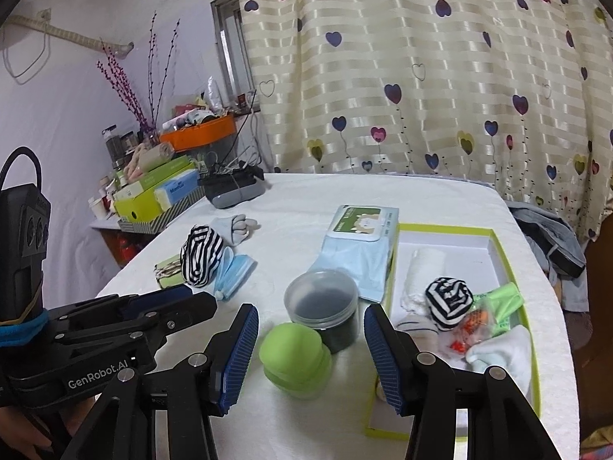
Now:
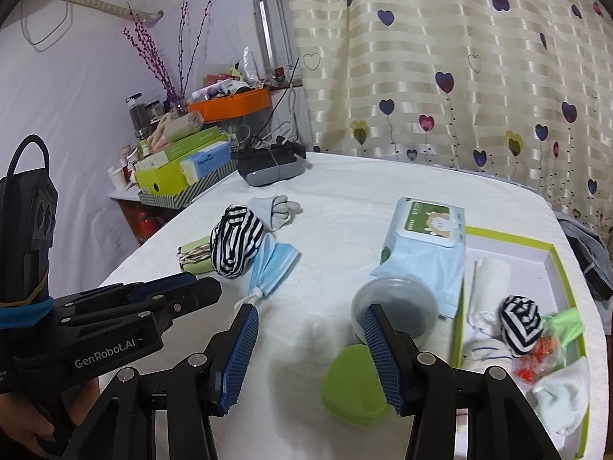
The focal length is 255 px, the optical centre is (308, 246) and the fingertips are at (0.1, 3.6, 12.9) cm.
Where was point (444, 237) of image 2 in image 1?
[368, 233]
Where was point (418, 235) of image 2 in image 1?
[344, 234]
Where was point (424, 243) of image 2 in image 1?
[349, 240]
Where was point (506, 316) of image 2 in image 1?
[429, 294]
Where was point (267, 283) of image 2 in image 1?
[226, 287]
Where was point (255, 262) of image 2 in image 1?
[217, 272]
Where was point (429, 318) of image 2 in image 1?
[348, 300]
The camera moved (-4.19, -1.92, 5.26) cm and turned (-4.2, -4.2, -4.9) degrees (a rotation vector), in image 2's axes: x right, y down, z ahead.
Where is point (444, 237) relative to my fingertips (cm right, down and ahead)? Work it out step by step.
Match in image 1: (368, 233)
Lens distortion: too large to triangulate
Estimated depth: about 22.0 cm
Right of the camera: about 13.1 cm
Down from the camera: about -0.9 cm
From the fingertips = (right, down, depth) - fingertips = (13.1, -0.9, 22.0) - (0.1, 3.6, 12.9) = (13.0, -4.5, 9.1) cm
Between the fingers? no
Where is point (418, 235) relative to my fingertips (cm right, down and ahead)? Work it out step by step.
Match in image 1: (344, 234)
Lens distortion: too large to triangulate
Estimated depth: about 22.7 cm
Right of the camera: about 10.5 cm
Down from the camera: about -1.0 cm
From the fingertips = (right, down, depth) - fingertips = (10.5, -1.0, 22.7) - (0.1, 3.6, 12.9) = (10.4, -4.6, 9.8) cm
Between the fingers? no
